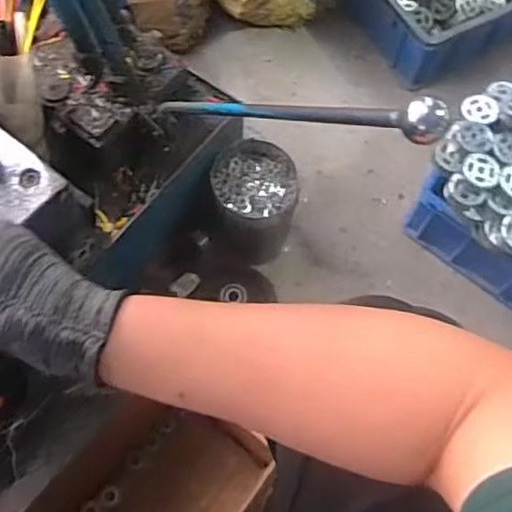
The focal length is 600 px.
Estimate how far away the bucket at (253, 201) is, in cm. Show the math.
Edges: (253, 138), (253, 265)
Physical size ≈ 19.7 cm
Size in pixels = 265 - 138 = 127 px
Distance from the camera = focal length × physical size / size in pixels = 600 × 19.7 / 127 = 93.1 cm
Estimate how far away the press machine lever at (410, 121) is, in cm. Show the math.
Edges: (163, 112), (450, 112)
Physical size ≈ 23.8 cm
Size in pixels = 450 - 163 = 287 px
Distance from the camera = focal length × physical size / size in pixels = 600 × 23.8 / 287 = 49.8 cm
